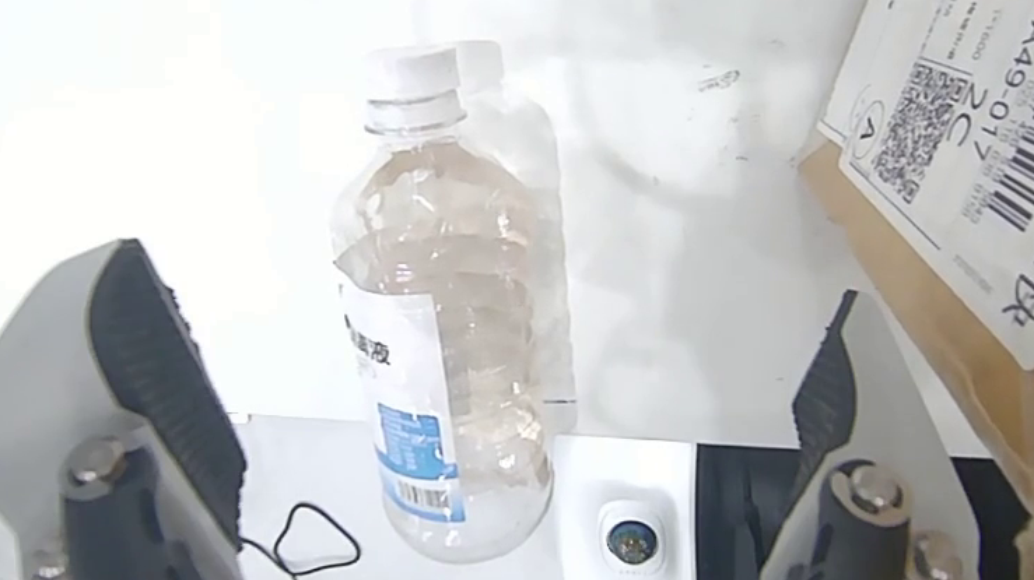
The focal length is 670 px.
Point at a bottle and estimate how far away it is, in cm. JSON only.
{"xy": [433, 229], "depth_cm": 21.7}
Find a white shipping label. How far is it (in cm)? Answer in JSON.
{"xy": [395, 337], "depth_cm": 20.8}
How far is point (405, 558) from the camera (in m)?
1.199
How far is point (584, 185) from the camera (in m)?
0.242
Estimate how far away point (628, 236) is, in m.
0.247
